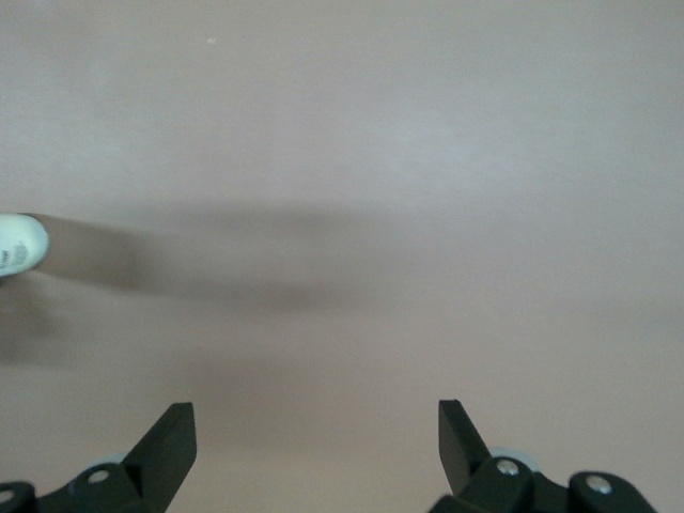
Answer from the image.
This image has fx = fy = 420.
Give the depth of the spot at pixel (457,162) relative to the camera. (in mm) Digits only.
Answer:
472
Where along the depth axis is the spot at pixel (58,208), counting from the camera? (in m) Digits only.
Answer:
0.512
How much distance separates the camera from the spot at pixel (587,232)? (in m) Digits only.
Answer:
0.477
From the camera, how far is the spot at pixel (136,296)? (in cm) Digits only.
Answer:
52.7
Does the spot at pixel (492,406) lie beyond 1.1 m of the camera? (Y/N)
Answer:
N
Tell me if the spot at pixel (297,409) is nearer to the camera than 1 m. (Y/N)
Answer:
Y
